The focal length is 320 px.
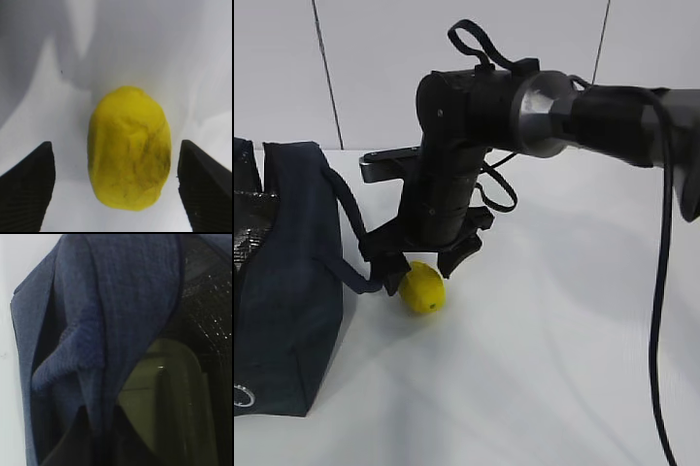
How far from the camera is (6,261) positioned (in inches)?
11.58

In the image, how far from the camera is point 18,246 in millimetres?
298

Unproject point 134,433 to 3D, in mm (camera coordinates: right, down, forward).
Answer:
(5, 25, 96)

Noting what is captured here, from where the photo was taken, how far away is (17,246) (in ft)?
0.978

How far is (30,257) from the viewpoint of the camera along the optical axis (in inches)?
11.80

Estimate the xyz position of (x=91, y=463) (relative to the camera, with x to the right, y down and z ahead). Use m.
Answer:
(-0.006, 0.029, 0.082)

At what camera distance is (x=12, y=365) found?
11.34 inches

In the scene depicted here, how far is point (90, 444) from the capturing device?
8.9cm

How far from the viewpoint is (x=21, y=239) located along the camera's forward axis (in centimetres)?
29.9

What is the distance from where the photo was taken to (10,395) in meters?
0.286

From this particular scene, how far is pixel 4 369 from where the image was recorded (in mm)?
286
